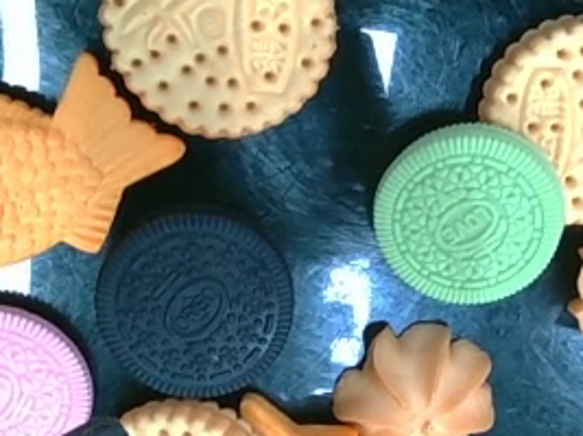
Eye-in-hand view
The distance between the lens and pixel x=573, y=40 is 0.191 meters.
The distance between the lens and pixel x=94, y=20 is 0.193 meters.
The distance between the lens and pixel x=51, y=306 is 0.209 meters.
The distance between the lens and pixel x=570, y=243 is 0.215 meters.
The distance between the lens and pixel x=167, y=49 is 0.184 meters.
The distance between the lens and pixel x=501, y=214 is 0.193 meters.
